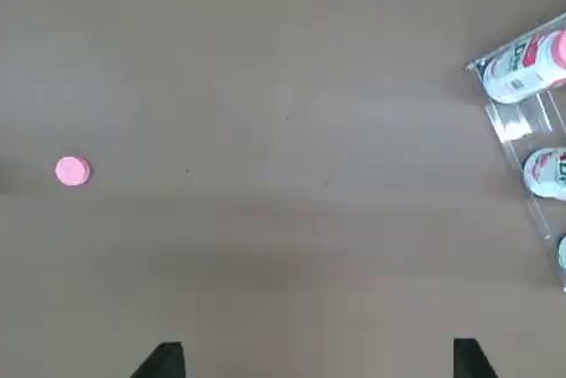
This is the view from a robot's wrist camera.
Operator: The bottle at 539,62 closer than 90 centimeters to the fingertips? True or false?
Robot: true
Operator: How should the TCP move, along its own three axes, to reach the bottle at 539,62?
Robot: 20.2 centimeters to the right, 14.1 centimeters up and 32.8 centimeters forward
